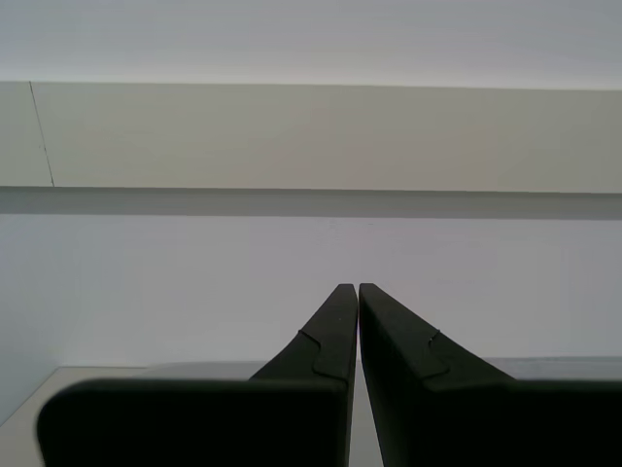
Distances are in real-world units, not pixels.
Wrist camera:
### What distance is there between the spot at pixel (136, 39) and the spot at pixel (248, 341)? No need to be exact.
40 cm

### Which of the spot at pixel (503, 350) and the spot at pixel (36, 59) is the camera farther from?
the spot at pixel (503, 350)

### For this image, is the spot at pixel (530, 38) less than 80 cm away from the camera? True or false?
true

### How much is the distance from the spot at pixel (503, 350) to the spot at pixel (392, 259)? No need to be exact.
23 cm

